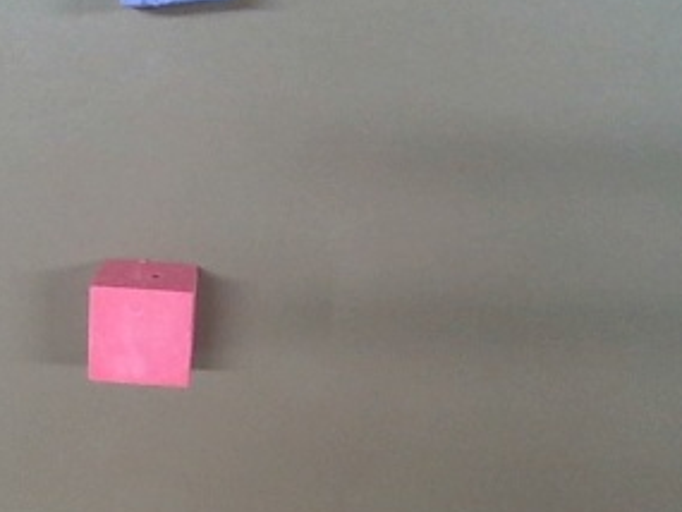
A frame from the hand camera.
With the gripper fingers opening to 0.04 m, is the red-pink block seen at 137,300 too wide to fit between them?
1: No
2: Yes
2
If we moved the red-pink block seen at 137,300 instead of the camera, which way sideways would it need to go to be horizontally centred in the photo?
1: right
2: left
1
